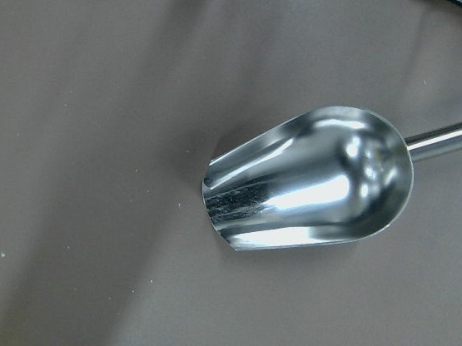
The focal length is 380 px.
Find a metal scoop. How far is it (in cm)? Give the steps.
Position in the image: (308, 180)
Endpoints: (202, 186), (413, 168)
Apparent size = √((413 - 202)² + (186 - 168)²) = 212 px
Physical size ≈ 14.9 cm
Distance = focal length × physical size / apparent size = 380 × 14.9 / 212 = 26.7 cm
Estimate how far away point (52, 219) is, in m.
0.298
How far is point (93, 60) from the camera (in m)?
0.307
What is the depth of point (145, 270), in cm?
29.5
